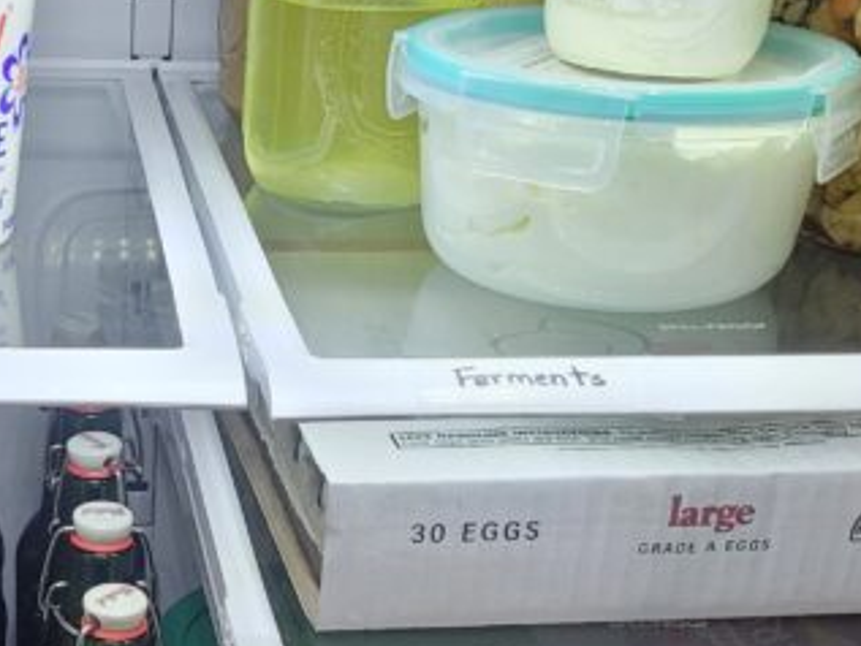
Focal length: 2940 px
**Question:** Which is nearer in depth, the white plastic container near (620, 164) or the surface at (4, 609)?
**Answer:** The white plastic container near (620, 164)

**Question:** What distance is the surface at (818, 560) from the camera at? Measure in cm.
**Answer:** 111.9cm

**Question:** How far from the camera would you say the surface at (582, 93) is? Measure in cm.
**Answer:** 106.5cm

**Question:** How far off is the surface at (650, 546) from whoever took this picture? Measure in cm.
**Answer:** 111.2cm

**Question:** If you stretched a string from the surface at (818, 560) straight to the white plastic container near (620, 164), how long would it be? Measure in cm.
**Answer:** 17.0cm

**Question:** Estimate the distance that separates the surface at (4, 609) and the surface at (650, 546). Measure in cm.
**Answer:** 39.1cm

